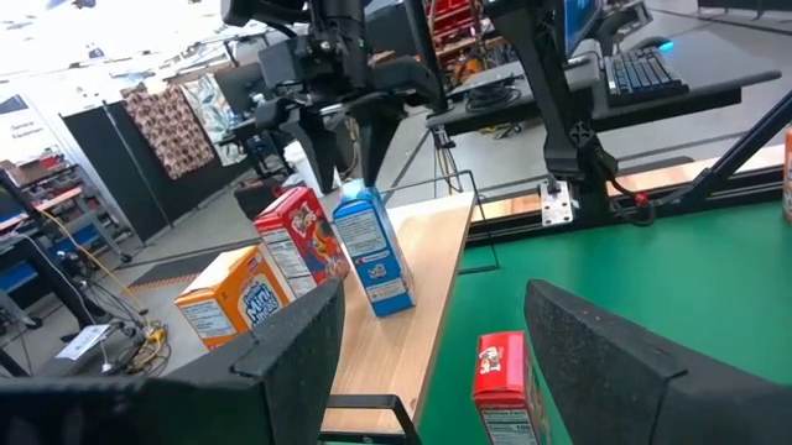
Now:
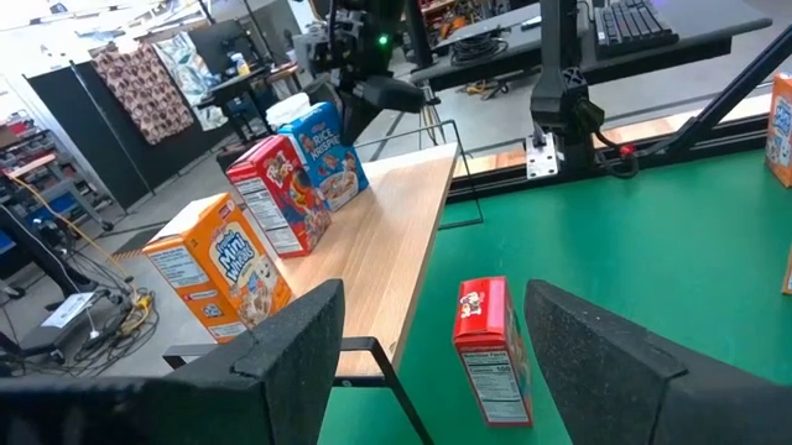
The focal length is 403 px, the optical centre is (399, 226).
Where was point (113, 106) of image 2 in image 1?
[139, 143]
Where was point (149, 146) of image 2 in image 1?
[170, 181]
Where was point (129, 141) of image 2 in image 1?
[152, 176]
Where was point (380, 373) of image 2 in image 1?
[401, 431]
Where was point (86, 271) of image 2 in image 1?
[102, 302]
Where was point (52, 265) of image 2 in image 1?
[71, 296]
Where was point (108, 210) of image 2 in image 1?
[127, 242]
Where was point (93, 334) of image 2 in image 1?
[105, 367]
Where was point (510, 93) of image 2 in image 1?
[523, 132]
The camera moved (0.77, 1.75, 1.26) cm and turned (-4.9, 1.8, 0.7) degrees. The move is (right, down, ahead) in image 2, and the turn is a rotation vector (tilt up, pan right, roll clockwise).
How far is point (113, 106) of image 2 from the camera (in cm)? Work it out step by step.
In image 1: (139, 143)
Lens distortion: small
Corrected for the turn = (139, 143) rotated by (4.9, -1.8, -0.7) degrees = (113, 108)
Parallax in y = 108 - 106 = 2 px, too small to triangulate
Depth ~ 468.1 cm
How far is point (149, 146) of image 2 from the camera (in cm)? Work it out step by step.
In image 1: (170, 181)
Lens distortion: small
Corrected for the turn = (170, 181) rotated by (4.9, -1.8, -0.7) degrees = (149, 147)
Parallax in y = 147 - 146 = 1 px, too small to triangulate
Depth ~ 501.8 cm
